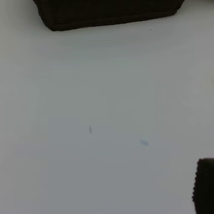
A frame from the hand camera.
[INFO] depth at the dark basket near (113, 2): 19.1 in
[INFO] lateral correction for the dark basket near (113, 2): right
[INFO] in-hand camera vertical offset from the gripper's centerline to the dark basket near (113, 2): up 0.5 in
